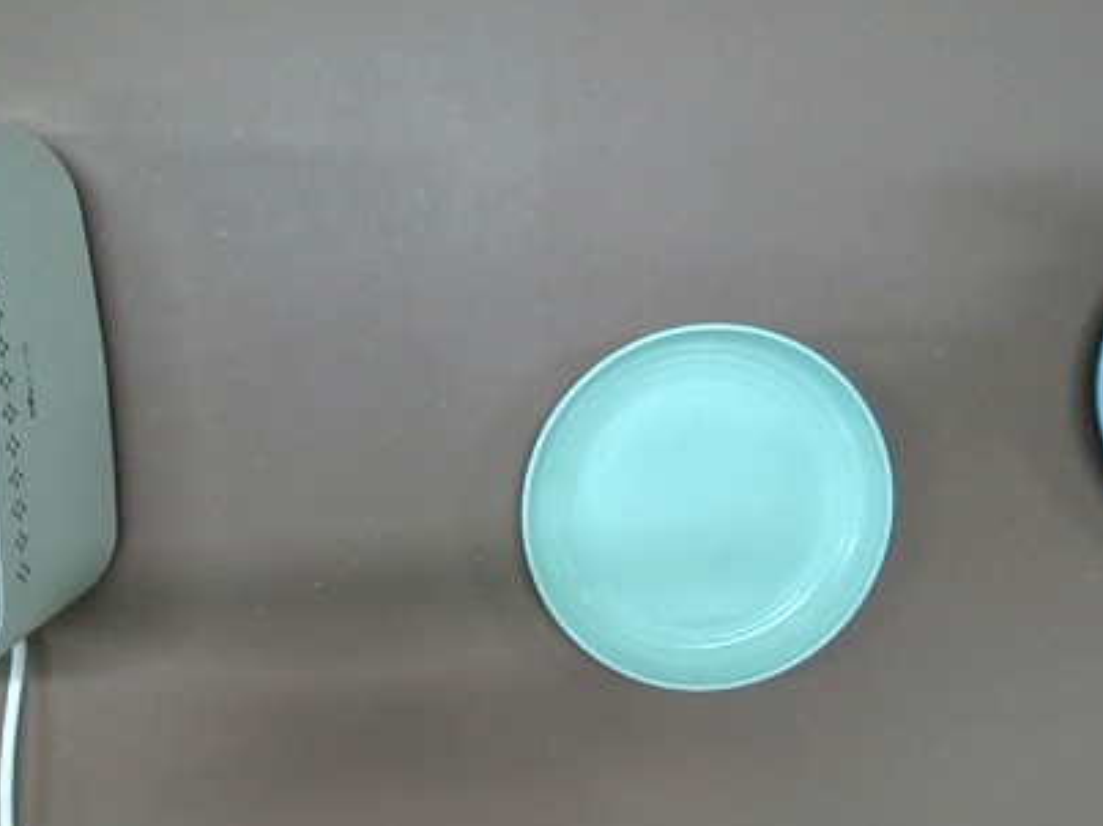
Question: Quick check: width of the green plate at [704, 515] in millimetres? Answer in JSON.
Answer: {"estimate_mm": 198}

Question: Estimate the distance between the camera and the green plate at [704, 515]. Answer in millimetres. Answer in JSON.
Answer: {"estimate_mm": 582}

